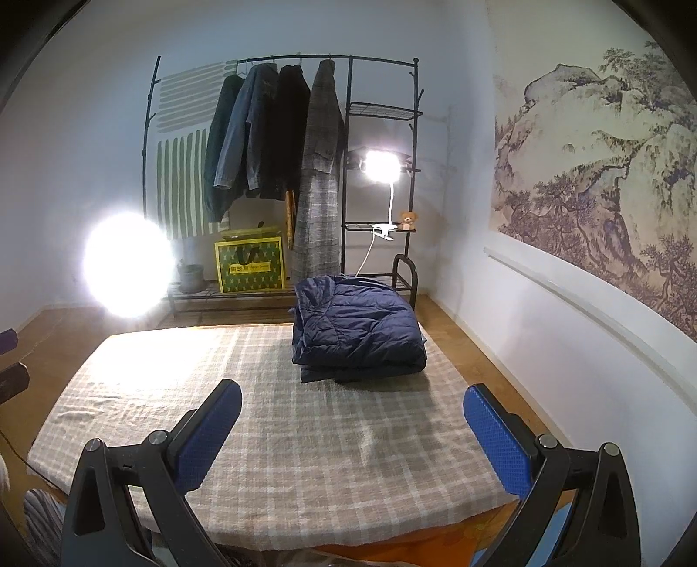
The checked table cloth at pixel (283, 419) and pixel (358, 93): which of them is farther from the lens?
pixel (358, 93)
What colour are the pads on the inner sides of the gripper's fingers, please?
Blue
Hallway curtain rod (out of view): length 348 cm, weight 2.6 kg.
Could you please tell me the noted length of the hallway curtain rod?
348 cm
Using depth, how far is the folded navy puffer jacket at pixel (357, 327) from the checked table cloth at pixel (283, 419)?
257 millimeters
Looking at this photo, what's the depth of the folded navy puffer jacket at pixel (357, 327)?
605 millimeters
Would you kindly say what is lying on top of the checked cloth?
A folded puffer jacket is lying on the checked cloth.
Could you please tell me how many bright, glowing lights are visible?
There are two bright lights.
